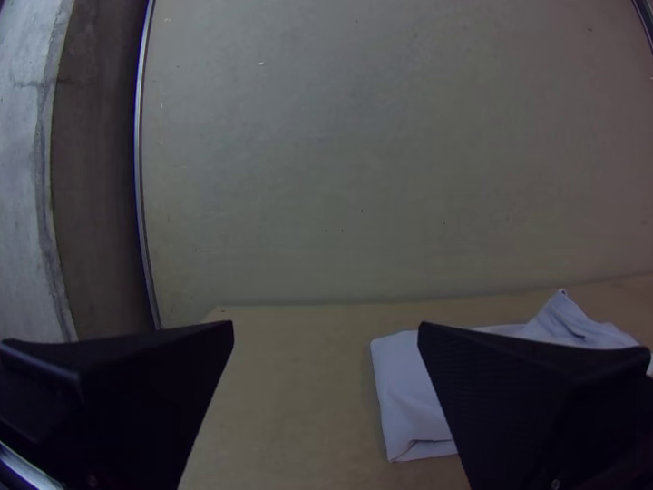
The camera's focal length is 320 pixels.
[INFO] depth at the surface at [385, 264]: 22.8 in
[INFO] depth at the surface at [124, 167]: 21.3 in
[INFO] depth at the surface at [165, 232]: 23.2 in
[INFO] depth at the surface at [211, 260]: 23.5 in
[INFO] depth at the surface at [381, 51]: 19.8 in
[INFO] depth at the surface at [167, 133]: 21.5 in
